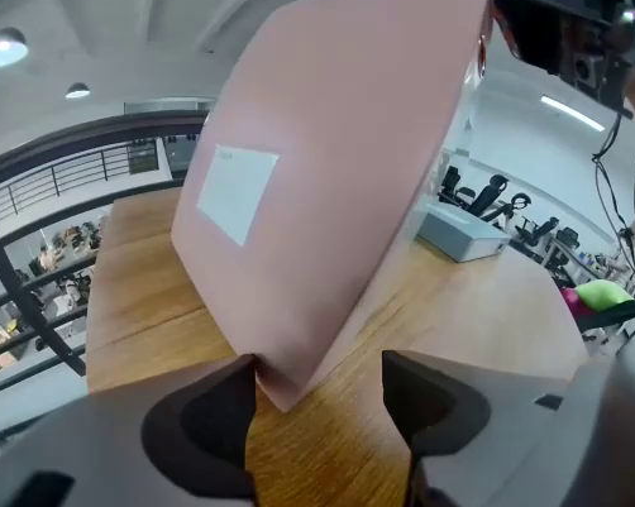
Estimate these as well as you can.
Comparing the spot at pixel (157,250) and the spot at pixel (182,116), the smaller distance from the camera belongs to the spot at pixel (157,250).
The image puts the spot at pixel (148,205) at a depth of 344 millimetres.
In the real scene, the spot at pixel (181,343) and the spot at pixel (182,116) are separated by 669 millimetres, point to point.
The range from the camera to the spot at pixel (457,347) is 163 millimetres.
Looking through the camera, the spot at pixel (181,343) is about 123 millimetres away.
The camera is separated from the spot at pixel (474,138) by 3337 millimetres.
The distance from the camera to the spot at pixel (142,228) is 262 millimetres.
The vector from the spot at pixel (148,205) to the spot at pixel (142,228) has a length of 131 millimetres.
